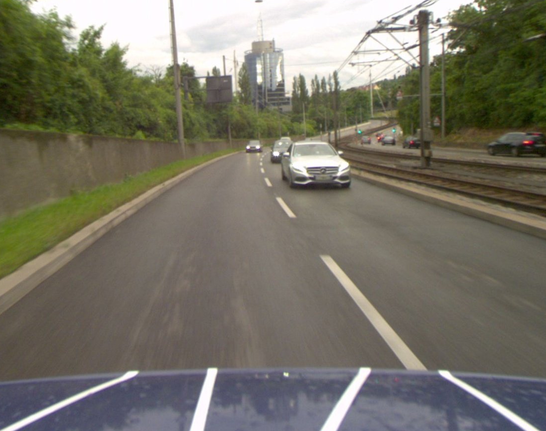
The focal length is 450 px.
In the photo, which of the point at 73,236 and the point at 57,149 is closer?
the point at 73,236

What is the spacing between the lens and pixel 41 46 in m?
9.92

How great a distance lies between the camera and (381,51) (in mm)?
19831

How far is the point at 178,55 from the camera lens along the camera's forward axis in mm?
26510

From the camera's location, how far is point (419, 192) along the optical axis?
12649 millimetres

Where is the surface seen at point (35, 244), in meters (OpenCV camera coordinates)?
(-3.34, 0.41, 6.05)

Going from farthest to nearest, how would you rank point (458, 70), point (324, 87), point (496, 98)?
point (458, 70) > point (324, 87) > point (496, 98)

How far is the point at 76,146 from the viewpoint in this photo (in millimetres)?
10283

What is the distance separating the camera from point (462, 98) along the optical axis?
46166mm

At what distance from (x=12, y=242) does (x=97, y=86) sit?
11965 mm

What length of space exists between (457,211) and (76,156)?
332 inches

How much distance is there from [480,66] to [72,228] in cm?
4653

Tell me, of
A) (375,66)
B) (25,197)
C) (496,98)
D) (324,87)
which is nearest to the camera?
(25,197)

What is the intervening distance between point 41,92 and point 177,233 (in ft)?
23.2

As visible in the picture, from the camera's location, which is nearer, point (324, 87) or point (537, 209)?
point (537, 209)

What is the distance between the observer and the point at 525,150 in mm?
27820

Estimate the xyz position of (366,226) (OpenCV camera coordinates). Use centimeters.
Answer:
(164, 15, 883)

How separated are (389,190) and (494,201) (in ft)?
8.46

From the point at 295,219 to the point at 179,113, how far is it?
19.9m

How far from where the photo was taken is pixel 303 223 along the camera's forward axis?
29.5 feet

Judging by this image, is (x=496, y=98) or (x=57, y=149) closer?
(x=57, y=149)

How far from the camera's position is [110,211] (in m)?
8.93

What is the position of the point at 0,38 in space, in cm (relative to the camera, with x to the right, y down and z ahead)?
(-545, -346, 791)
